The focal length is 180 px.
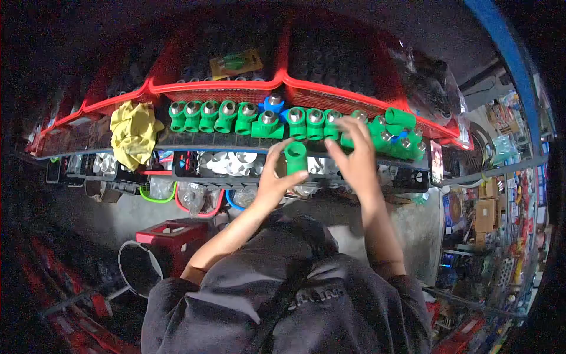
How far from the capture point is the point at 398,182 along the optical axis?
0.826 m

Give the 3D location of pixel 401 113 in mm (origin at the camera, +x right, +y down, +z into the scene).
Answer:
(237, -139, 288)

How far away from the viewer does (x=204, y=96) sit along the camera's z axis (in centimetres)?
31.6

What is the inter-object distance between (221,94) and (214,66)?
8.5 centimetres

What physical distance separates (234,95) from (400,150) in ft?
1.323

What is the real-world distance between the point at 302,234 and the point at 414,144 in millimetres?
361

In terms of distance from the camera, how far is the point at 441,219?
1548 millimetres

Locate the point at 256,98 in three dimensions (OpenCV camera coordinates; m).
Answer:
(-0.055, -0.172, 0.339)

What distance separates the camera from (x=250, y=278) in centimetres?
19.2

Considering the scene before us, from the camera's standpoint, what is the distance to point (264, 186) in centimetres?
30.0

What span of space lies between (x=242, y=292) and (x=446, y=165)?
2.333 ft

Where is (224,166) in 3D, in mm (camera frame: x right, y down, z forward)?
(-206, -58, 603)

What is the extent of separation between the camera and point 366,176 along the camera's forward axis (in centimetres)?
26.0

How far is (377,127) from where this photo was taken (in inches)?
14.50

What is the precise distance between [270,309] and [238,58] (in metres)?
0.455

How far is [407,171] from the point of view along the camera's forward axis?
0.768 meters

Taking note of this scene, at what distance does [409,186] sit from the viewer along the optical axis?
0.833m

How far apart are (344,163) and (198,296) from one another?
0.867 ft
